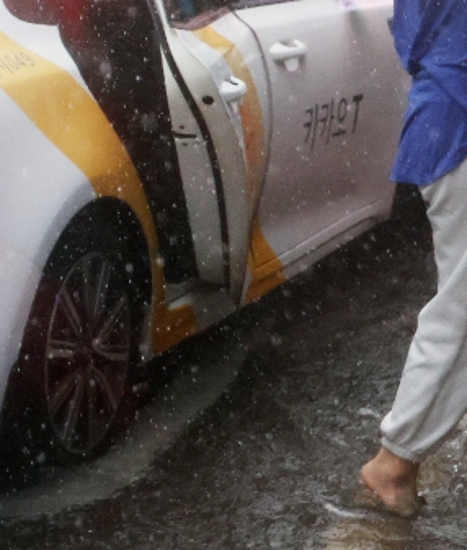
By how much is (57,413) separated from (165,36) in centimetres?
100

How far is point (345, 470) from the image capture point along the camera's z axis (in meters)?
4.49

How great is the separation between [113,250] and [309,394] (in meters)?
0.88

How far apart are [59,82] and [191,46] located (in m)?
0.64

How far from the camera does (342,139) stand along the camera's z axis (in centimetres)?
559

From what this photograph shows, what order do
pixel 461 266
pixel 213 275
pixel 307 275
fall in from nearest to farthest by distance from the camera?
pixel 461 266
pixel 213 275
pixel 307 275

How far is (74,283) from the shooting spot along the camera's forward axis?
13.9 ft

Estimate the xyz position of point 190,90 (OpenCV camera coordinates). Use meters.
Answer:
(-0.11, -0.46, 4.57)

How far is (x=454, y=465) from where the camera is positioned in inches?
177

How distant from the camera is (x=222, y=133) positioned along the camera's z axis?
182 inches

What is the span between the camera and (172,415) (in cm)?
485

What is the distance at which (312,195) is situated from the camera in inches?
216

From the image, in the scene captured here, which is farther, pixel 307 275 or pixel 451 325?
pixel 307 275

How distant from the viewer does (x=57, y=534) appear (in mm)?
4095

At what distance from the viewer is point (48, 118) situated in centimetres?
412

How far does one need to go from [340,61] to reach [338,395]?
1.11 meters

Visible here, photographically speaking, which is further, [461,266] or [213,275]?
[213,275]

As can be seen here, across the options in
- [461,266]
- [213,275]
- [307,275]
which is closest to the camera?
[461,266]

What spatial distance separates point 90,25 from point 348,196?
4.82ft

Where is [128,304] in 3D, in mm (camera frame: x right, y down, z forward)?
(-255, 71, 4514)

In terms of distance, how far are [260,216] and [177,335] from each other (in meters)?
0.52

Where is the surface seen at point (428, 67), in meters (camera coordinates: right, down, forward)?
(0.42, -0.45, 3.97)
